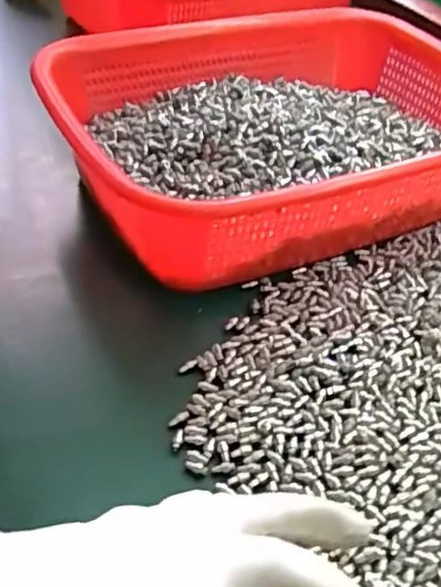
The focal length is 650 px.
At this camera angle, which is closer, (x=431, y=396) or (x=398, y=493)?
(x=398, y=493)

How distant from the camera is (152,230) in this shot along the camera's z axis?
322mm

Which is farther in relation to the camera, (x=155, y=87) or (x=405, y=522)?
(x=155, y=87)

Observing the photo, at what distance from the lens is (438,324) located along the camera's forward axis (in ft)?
1.16

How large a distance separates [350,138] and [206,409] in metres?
0.23

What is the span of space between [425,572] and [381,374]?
0.10 metres

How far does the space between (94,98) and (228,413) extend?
0.831 ft

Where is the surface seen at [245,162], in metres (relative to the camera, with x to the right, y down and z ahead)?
(0.016, -0.078, 0.396)

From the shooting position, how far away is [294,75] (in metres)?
0.53

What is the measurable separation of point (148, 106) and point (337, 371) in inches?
9.47

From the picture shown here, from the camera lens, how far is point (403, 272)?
38.6cm

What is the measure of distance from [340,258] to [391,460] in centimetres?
14.3

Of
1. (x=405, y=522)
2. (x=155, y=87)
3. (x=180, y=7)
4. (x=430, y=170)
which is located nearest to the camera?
(x=405, y=522)

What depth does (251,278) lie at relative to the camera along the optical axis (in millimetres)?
374

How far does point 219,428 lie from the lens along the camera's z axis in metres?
0.30

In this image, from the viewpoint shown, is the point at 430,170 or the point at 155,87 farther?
the point at 155,87

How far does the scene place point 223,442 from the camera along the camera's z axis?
0.29 meters

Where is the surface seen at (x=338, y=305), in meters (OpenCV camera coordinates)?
(0.067, 0.007, 0.365)

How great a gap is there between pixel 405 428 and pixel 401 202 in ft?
0.48

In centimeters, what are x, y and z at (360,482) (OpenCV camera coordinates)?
(6.2, 8.3, 27.8)

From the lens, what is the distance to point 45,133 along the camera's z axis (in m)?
0.48

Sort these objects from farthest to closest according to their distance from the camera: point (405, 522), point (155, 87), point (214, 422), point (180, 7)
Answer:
point (180, 7) → point (155, 87) → point (214, 422) → point (405, 522)

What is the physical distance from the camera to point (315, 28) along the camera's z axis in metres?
0.51
